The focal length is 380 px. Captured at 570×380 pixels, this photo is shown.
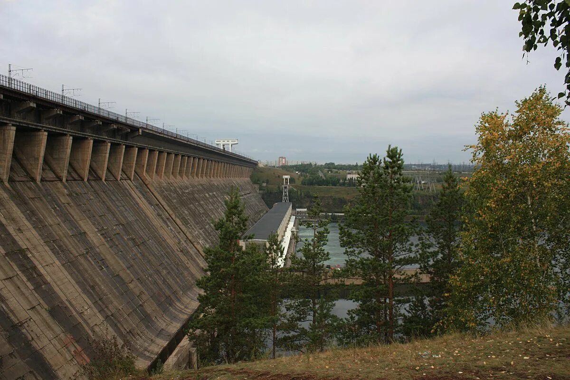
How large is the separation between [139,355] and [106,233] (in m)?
8.13

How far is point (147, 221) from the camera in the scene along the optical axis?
2959 cm

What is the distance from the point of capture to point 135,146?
34.2m

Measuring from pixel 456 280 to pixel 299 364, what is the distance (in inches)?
323

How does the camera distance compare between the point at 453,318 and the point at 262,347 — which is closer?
the point at 453,318

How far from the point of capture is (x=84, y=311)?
16.6 metres

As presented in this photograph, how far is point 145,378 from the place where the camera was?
1103cm

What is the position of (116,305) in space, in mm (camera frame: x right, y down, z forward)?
(-8471, 5819, 18969)

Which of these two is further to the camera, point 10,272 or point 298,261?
point 298,261

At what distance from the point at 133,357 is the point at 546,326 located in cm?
1493

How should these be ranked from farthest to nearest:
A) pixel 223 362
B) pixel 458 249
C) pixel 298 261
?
pixel 298 261
pixel 223 362
pixel 458 249

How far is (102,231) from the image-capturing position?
2258 centimetres

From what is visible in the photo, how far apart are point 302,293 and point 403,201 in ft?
27.5

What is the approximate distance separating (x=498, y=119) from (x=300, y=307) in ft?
48.3

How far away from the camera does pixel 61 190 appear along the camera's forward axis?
21.9 metres

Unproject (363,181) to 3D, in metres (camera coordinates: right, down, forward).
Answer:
(4.75, -0.53, 22.80)

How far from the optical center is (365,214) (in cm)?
2170

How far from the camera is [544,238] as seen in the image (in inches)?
580

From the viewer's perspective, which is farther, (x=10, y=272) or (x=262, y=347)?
(x=262, y=347)

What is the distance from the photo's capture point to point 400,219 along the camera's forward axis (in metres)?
21.1

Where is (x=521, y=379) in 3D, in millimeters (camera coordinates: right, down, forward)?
(4864, 3906, 7762)

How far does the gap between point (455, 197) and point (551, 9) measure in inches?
783

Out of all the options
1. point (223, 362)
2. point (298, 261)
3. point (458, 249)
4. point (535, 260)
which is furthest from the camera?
point (298, 261)
